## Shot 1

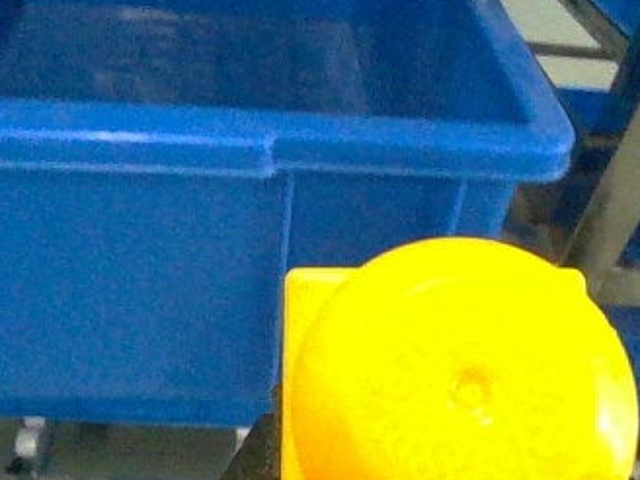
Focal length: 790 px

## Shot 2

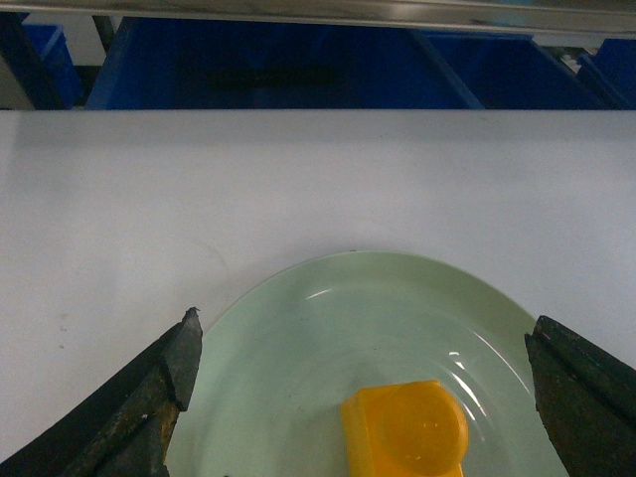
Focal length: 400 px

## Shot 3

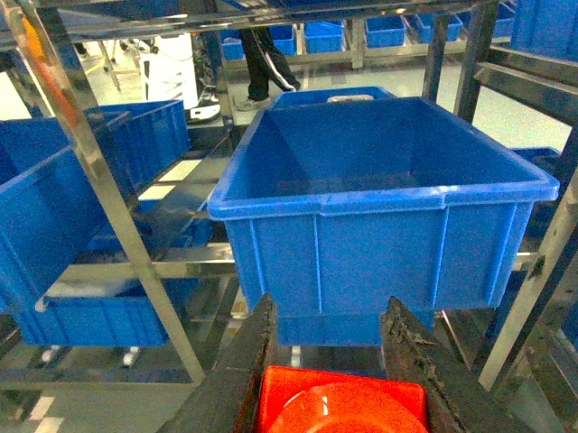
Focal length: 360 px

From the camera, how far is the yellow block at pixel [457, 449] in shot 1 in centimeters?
6.1 cm
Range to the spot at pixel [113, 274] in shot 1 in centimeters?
32.3 cm
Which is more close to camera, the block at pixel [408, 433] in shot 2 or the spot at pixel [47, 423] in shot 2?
the block at pixel [408, 433] in shot 2
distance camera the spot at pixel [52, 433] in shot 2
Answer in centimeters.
6.6 cm
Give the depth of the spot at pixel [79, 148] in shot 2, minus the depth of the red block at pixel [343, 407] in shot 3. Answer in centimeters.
16.1 cm
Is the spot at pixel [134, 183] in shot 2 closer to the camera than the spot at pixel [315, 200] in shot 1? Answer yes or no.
yes
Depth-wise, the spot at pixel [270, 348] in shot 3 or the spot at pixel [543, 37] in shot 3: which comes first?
the spot at pixel [270, 348] in shot 3
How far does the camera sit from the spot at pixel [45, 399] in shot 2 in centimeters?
15.8 cm
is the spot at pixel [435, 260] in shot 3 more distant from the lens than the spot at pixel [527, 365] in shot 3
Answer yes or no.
no
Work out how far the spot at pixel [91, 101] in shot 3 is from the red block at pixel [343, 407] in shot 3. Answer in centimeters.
52.5 cm
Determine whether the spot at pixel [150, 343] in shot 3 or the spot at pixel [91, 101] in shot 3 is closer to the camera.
the spot at pixel [91, 101] in shot 3
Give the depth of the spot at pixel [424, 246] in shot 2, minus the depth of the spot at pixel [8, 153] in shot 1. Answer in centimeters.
-5.5 cm
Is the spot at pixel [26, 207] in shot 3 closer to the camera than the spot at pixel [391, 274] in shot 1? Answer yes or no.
no
